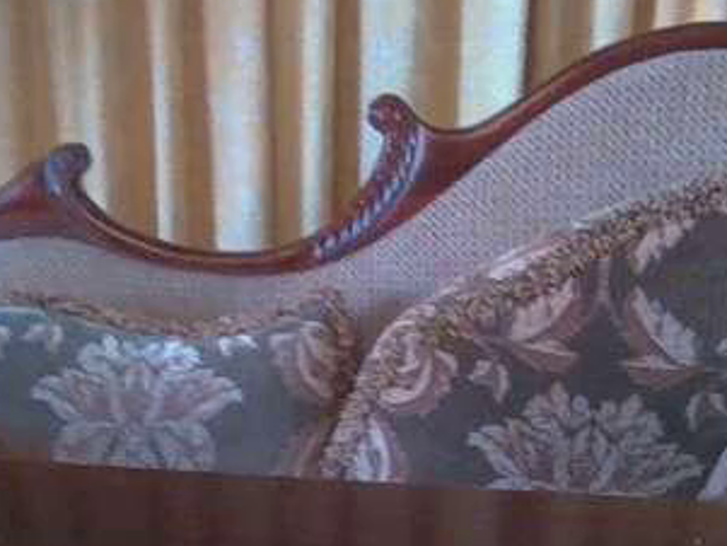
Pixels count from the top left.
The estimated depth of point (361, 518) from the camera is 0.4 m.
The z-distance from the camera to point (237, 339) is 1.5 m.
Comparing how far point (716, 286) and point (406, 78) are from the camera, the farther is point (406, 78).
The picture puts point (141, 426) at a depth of 1.4 m.
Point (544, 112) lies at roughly 1.6 m from the camera.
